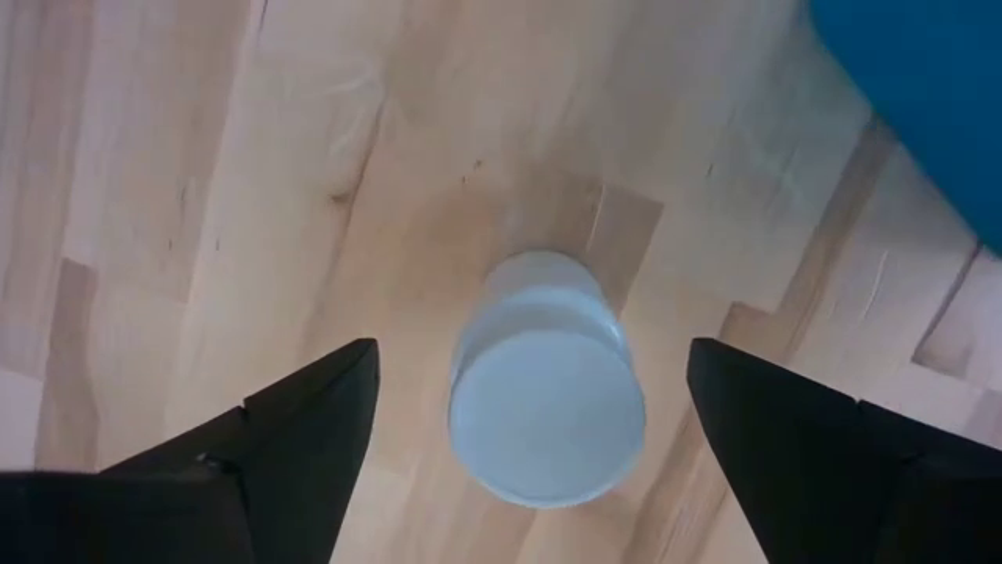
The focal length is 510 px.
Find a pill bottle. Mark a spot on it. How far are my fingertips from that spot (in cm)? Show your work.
Where the fingertips would meet: pixel (548, 368), depth: about 10.9 cm
Pill bottle: pixel (547, 381), depth: about 8.8 cm
Forward = object depth - fingertip depth = 8.8 - 10.9 = -2.1 cm
Right of the fingertips: about -0.2 cm
Down from the fingertips: about -0.1 cm
Straight-line distance = sqrt(forward^2 + right^2 + down^2) = sqrt((-2.1)^2 + (-0.2)^2 + (-0.1)^2) = 2.1 cm
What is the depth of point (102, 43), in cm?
14.9
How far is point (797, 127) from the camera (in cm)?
14.1
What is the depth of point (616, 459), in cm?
9.1
